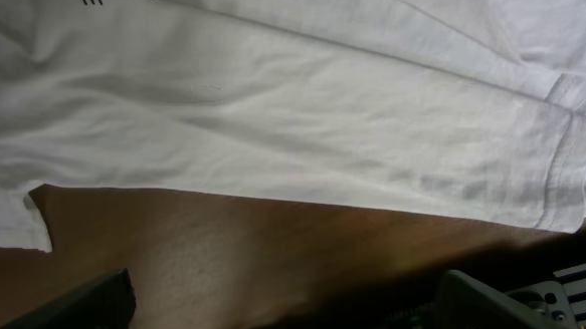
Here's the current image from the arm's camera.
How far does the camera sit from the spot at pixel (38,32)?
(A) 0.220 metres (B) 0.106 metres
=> A
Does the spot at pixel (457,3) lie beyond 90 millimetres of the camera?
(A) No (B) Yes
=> B
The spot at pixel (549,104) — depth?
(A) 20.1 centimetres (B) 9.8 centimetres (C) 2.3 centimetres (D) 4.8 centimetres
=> A
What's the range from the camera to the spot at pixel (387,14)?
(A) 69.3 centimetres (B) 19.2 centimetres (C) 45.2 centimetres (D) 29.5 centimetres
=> B
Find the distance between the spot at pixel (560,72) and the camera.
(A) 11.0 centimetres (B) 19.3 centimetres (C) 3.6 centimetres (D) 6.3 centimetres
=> B
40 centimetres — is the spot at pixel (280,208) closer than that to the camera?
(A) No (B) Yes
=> B
